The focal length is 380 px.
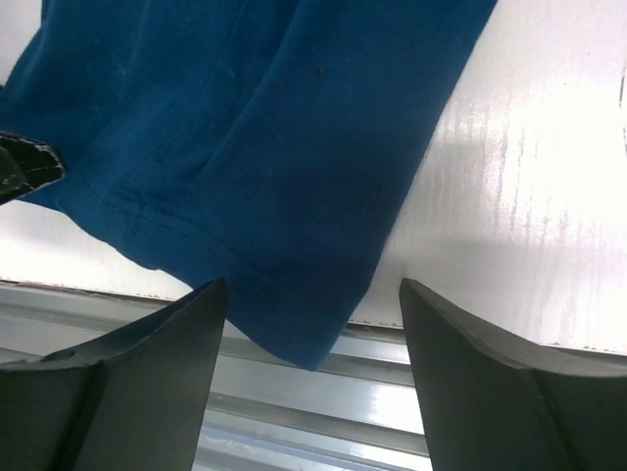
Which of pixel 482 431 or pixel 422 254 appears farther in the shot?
pixel 422 254

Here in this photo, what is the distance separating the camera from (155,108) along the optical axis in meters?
0.167

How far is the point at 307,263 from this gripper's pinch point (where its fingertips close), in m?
0.011

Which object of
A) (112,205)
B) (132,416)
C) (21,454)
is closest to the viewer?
(21,454)

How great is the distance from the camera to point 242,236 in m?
0.163

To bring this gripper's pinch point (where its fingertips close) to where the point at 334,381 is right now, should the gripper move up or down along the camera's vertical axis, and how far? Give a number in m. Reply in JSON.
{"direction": "down", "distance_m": 0.044}

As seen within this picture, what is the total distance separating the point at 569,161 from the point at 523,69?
3.6 centimetres

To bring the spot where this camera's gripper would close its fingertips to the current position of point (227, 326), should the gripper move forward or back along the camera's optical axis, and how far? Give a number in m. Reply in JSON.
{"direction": "forward", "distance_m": 0.027}

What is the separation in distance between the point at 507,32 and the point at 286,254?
0.115 m

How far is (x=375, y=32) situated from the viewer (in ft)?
0.465

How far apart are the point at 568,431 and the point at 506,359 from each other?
0.059ft

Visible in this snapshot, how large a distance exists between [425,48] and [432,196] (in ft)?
0.176

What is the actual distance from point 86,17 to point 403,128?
0.502 ft

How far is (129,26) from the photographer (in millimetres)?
173

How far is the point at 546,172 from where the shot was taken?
136 millimetres

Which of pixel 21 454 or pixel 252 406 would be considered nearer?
pixel 21 454

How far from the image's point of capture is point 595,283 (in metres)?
0.135

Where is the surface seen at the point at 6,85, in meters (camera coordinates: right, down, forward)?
(-0.151, -0.073, 0.183)

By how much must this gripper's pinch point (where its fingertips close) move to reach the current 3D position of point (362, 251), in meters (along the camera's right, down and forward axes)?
(0.019, -0.012, 0.004)

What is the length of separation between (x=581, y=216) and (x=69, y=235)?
0.764 ft

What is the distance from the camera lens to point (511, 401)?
65mm

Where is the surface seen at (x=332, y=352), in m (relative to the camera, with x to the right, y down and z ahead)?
(0.006, 0.049, 0.164)

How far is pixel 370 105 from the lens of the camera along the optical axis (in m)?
0.146

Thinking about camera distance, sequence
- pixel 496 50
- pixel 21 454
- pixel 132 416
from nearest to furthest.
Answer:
pixel 21 454
pixel 132 416
pixel 496 50

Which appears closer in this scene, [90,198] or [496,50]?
[496,50]

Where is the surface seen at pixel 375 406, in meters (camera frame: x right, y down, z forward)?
(0.024, 0.071, 0.161)

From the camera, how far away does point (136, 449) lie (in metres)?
0.075
